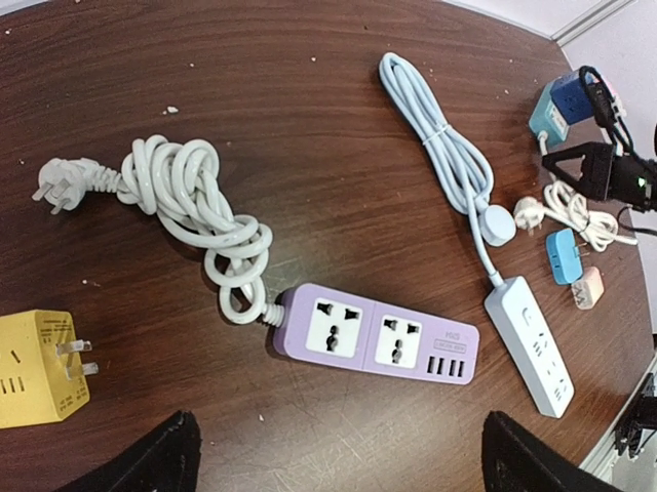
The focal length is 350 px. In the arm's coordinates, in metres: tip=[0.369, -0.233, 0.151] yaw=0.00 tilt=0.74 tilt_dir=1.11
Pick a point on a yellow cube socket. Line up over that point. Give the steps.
Yellow cube socket: at (44, 373)
Spot straight below the gripper: (261, 375)
Gap right in the image ≈ -0.126 m
Gap up in the image ≈ 0.001 m
Image right, in the arm's axes = (cos(yaw), sin(yaw)) = (cos(0.00), sin(0.00)) = (1.000, 0.000)
Image up, in the arm's axes = (-sin(yaw), cos(yaw)) = (0.000, 1.000)
Move = gap right × image right + gap up × image up = -0.126 × (1.000, 0.000) + 0.001 × (0.000, 1.000) = (-0.126, 0.001) m
Target = tip + move = (0.369, -0.233) + (-0.126, 0.001) = (0.243, -0.232) m
Length of the move = √((-0.126)² + 0.001²) = 0.126 m
Lined up before the move (within 0.02 m)? 0.126 ≥ 0.02, so no
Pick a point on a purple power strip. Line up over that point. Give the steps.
Purple power strip: at (332, 327)
Spot straight below the gripper: (261, 375)
Gap right in the image ≈ 0.042 m
Gap up in the image ≈ 0.035 m
Image right, in the arm's axes = (cos(yaw), sin(yaw)) = (cos(0.00), sin(0.00)) = (1.000, 0.000)
Image up, in the arm's axes = (-sin(yaw), cos(yaw)) = (0.000, 1.000)
Move = gap right × image right + gap up × image up = 0.042 × (1.000, 0.000) + 0.035 × (0.000, 1.000) = (0.042, 0.035) m
Target = tip + move = (0.369, -0.233) + (0.042, 0.035) = (0.411, -0.198) m
Length of the move = √(0.042² + 0.035²) = 0.055 m
Lined up before the move (within 0.02 m)? 0.055 ≥ 0.02, so no
